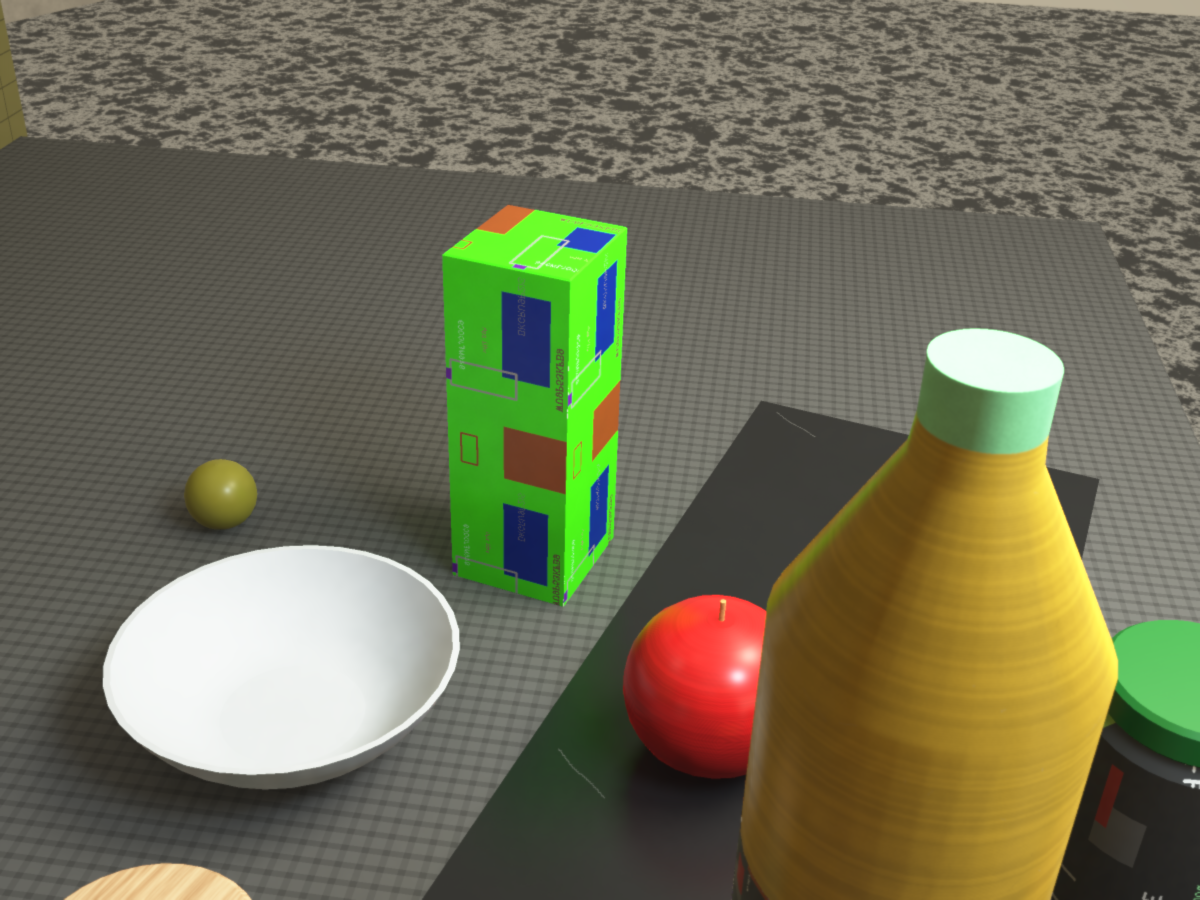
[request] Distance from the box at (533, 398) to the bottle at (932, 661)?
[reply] roughly 376 mm
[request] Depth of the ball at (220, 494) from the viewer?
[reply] roughly 750 mm
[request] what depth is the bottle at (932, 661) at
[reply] roughly 311 mm
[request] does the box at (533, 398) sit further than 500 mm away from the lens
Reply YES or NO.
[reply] YES
